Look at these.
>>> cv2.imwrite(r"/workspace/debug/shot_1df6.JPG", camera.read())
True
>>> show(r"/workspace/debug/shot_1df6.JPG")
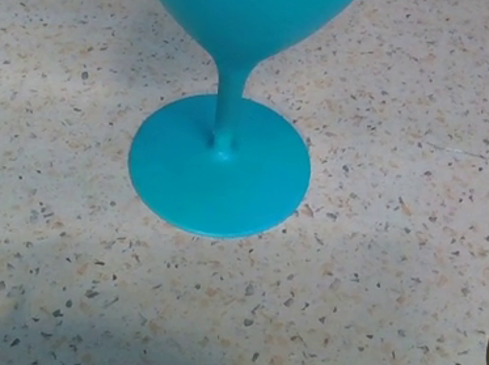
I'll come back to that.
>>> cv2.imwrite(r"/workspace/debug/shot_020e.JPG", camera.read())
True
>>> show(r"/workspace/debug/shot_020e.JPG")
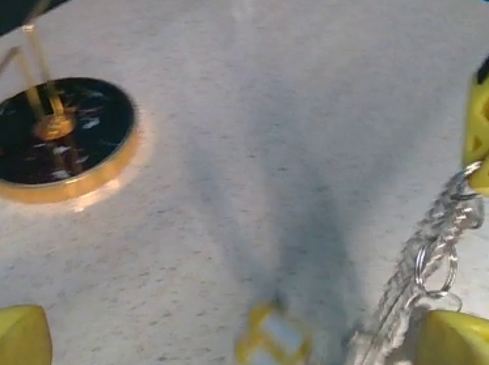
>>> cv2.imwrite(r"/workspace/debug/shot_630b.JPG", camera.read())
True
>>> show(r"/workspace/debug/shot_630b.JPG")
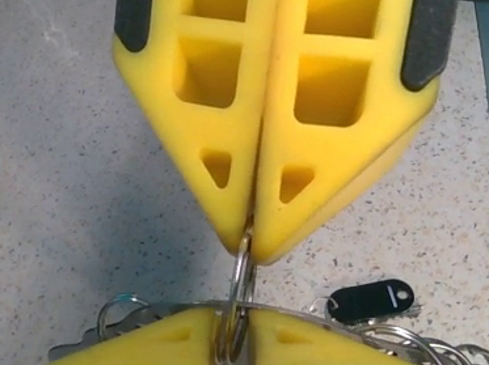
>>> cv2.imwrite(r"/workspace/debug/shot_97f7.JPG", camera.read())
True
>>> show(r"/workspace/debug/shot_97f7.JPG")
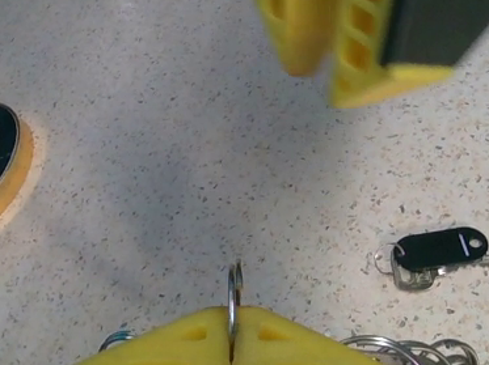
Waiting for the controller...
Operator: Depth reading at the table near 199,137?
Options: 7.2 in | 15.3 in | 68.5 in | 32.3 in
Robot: 15.3 in
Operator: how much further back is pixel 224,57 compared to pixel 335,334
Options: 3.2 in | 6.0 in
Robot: 6.0 in
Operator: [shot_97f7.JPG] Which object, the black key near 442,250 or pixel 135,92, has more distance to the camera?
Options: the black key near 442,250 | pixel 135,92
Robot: pixel 135,92
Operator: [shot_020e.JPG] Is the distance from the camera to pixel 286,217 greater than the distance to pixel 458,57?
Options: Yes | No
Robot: No
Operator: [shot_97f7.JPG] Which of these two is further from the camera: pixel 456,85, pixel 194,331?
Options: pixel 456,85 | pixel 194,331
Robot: pixel 456,85
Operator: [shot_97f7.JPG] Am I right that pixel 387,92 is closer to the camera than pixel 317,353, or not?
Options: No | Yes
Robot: No
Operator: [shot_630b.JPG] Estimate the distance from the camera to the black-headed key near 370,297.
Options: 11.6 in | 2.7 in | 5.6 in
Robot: 11.6 in
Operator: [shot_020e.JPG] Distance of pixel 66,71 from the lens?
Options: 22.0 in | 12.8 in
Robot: 22.0 in
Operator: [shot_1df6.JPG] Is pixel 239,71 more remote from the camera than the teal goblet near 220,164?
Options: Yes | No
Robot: No
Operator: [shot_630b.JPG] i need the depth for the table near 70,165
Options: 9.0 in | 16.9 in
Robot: 16.9 in
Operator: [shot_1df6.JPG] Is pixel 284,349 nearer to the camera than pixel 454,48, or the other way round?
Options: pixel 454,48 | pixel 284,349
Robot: pixel 284,349
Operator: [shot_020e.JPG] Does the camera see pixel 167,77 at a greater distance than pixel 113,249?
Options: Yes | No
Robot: Yes
